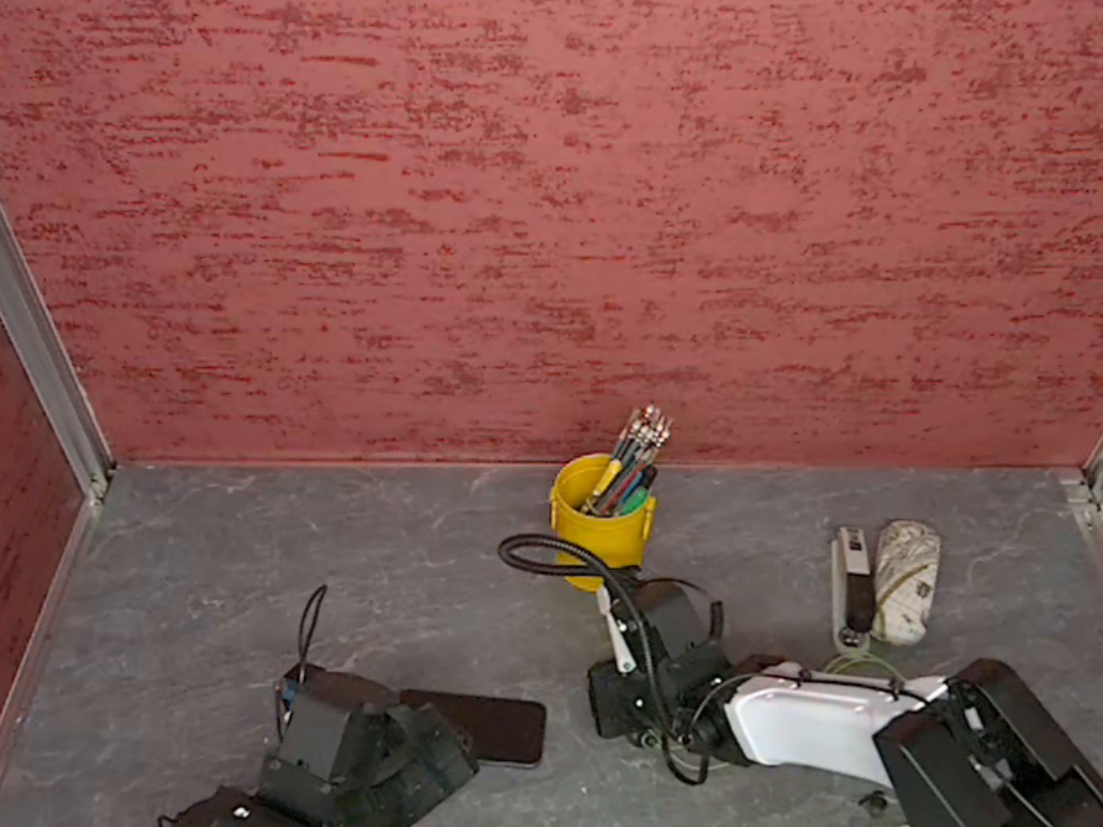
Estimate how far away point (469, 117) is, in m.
0.93
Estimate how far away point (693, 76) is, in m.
0.91
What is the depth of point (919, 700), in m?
0.61
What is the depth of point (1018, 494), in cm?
122.5
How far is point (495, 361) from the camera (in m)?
1.15
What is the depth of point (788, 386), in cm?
117.5
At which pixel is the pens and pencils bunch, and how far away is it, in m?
(626, 482), 1.051 m
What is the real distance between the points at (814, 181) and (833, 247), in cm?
8.0
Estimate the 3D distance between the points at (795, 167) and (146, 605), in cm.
78.1
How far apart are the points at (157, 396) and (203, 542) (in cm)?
17.8
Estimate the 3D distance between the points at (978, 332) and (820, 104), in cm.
33.2
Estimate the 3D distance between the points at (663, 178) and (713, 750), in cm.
53.3
